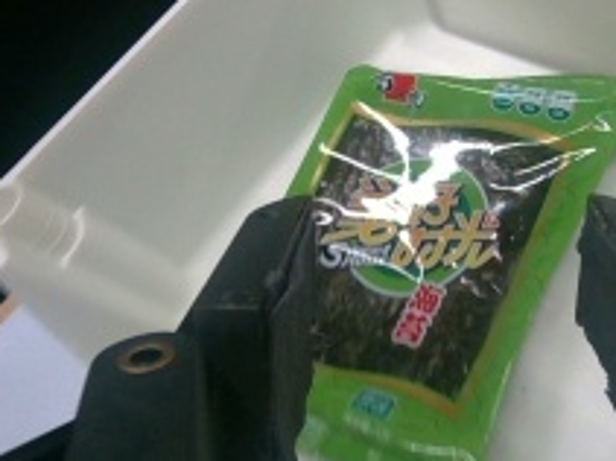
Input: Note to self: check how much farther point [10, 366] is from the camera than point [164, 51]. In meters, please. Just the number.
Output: 0.069
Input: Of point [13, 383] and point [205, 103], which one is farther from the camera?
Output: point [13, 383]
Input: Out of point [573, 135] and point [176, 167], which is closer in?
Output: point [573, 135]
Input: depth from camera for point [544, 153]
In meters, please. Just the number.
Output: 0.192
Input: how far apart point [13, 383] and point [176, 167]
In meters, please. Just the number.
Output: 0.121
